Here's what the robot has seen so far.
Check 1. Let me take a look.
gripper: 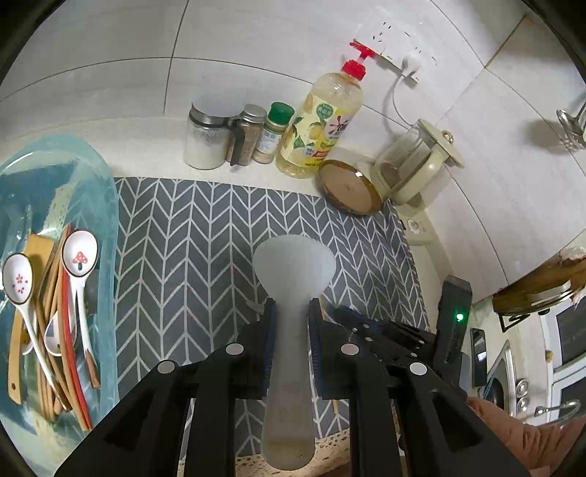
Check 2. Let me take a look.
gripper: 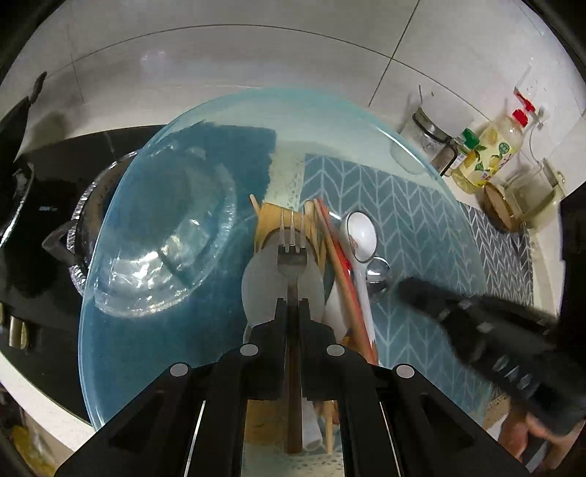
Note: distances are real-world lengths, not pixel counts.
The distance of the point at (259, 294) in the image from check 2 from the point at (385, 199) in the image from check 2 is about 237mm.
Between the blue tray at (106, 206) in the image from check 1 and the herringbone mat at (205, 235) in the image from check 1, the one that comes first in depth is the blue tray.
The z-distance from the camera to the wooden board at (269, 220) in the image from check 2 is 201mm.
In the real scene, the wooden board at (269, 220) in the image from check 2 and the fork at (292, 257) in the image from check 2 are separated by 65mm, point to point.
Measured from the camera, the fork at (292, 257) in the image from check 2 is 148mm away.
